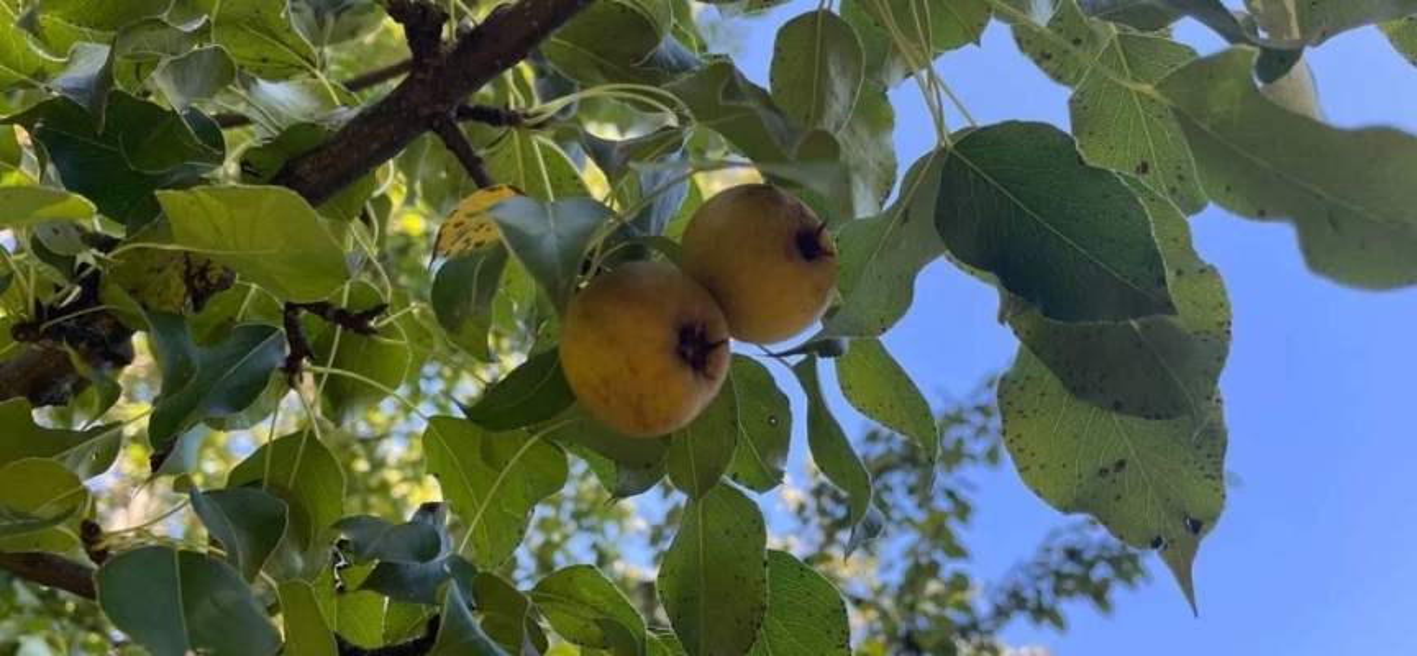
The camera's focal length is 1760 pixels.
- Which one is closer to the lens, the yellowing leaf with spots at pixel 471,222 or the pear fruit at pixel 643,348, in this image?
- The pear fruit
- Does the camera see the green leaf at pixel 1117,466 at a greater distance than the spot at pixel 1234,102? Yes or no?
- Yes
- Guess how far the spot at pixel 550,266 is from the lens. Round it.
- 34 centimeters
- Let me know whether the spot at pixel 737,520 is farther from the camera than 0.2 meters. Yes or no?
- Yes
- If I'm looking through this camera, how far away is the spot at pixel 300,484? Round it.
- 51 centimeters
